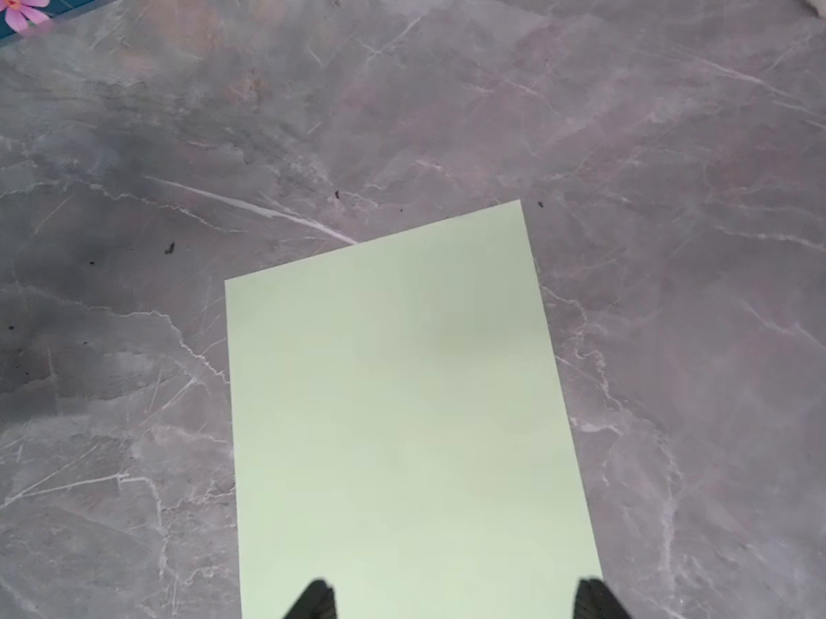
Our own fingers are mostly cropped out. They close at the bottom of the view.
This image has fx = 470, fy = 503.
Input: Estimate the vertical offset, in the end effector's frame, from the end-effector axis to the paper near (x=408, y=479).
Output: Down by 0.103 m.
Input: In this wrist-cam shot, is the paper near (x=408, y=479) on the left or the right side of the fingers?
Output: Left.
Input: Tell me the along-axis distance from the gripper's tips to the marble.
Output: 0.144 m.
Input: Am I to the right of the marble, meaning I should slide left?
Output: Nope.
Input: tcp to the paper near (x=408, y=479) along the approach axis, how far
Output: 0.149 m.
